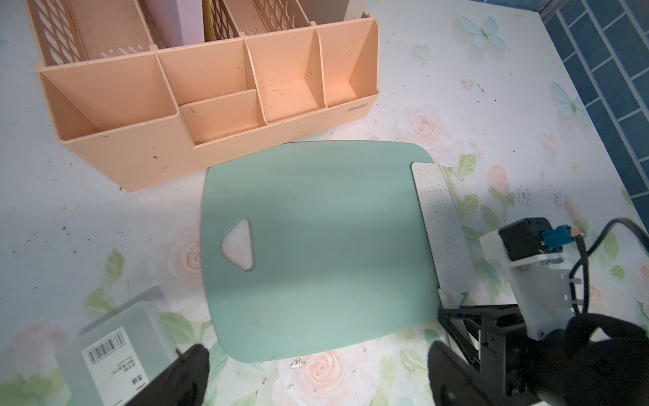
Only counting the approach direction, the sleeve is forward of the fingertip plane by six centimetres.
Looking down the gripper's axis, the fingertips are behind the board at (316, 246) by seventeen centimetres.
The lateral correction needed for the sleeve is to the left.
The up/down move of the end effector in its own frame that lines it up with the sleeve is ten centimetres down.
